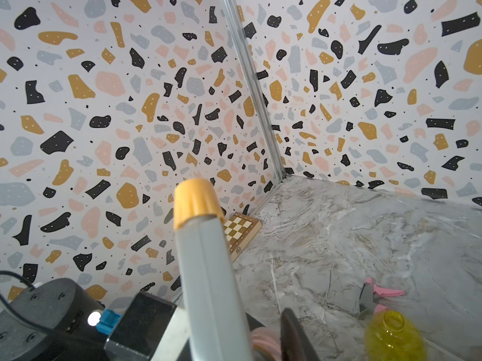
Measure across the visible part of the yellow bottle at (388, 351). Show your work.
Real size: about 9.2 cm
Endpoints: (370, 360), (421, 335)
Size in the image = sqrt((421 - 370)^2 + (360 - 335)^2) = 57 px
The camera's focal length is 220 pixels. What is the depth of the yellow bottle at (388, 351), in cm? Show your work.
Distance = focal length * real size / size in the image = 220 * 9.2 / 57 = 35.5 cm
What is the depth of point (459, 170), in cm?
54.2
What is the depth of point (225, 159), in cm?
79.5
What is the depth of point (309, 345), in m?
0.073
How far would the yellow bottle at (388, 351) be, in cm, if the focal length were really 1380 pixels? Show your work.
Distance = focal length * real size / size in the image = 1380 * 9.2 / 57 = 222.7 cm
